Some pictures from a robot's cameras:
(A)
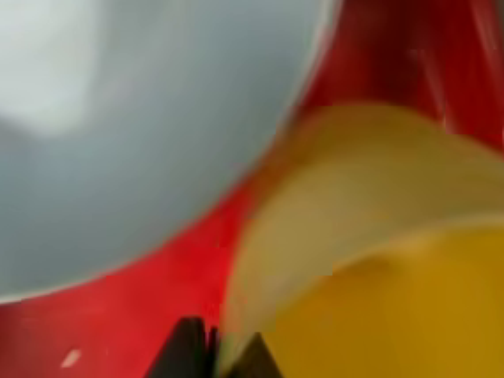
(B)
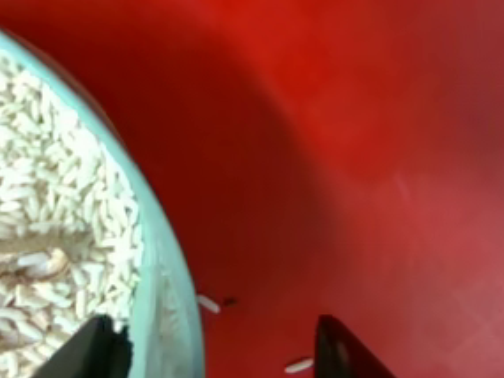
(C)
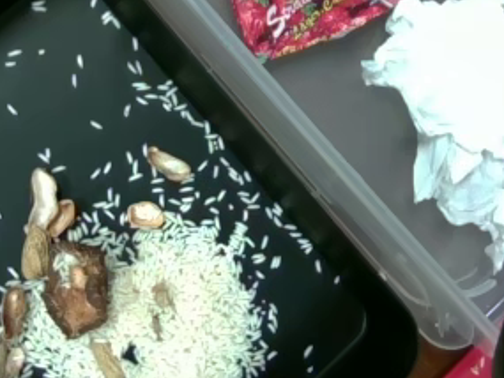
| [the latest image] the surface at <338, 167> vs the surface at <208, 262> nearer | surface at <338, 167> |
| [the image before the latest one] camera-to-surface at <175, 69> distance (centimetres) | 12 |
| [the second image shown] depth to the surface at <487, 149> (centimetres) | 13 |
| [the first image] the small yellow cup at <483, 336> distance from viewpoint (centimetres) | 12 |
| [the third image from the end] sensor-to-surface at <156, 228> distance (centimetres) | 11 |
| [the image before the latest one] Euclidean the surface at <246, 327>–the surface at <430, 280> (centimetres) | 5 |
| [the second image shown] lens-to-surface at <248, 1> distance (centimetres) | 11 |
